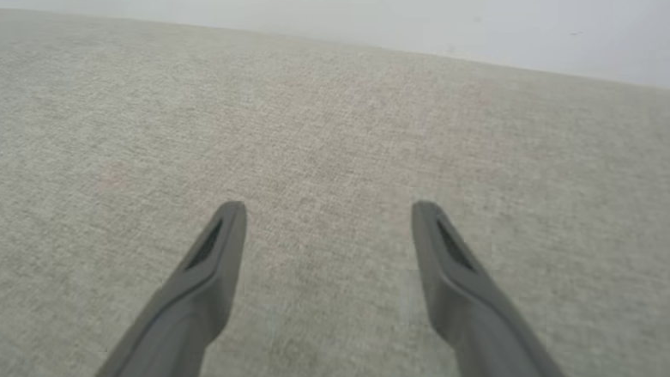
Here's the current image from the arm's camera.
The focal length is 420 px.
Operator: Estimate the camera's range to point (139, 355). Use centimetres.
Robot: About 6.6 cm.
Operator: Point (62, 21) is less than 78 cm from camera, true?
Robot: Yes.
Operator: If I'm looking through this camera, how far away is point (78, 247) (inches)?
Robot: About 5.0 in.
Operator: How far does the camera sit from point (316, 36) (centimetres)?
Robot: About 47.5 cm.
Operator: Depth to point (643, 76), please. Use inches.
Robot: About 15.1 in.
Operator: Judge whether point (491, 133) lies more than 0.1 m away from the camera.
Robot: Yes.
